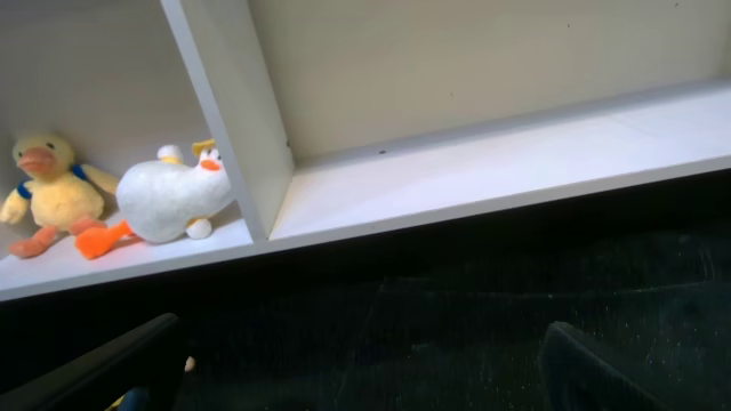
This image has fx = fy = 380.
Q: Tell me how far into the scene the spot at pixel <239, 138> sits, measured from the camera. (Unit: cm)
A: about 29.8 cm
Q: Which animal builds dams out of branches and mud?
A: Beavers build dams out of branches and mud.
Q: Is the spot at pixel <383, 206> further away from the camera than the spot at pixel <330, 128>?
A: no
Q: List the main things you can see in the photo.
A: two plush toys, white shelf, dark surface, gripper fingers
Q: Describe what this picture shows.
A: A yellow plush duck and a white plush bird rest in the left section of a white shelf, next to an empty section, with a dark surface and black gripper fingers below.
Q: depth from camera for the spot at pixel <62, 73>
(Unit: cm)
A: about 41.6 cm
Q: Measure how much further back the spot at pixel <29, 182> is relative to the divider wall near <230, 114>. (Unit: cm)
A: about 11.6 cm
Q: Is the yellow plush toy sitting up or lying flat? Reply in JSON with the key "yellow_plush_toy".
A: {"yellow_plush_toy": "sitting up"}
